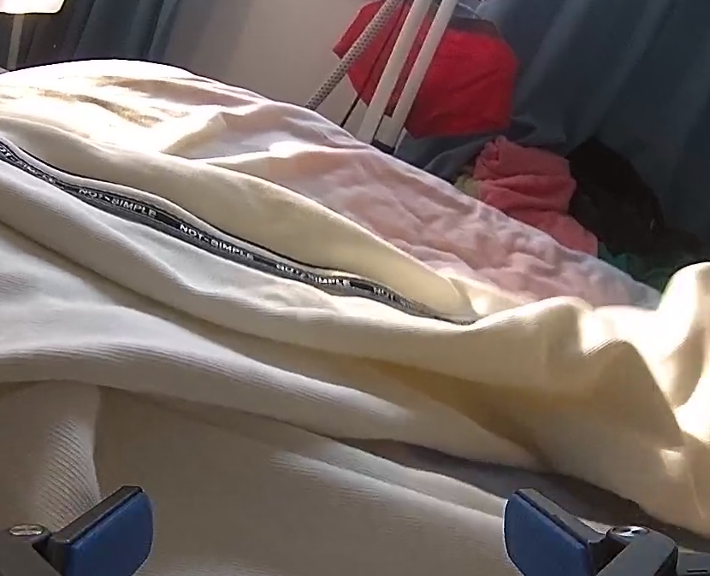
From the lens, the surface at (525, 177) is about 1.5 m away.
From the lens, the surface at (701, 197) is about 1.6 m away.
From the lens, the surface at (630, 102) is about 1.6 m away.
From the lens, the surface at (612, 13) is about 1.5 m away.
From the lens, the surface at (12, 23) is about 1.6 m away.
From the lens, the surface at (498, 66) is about 1.4 m away.
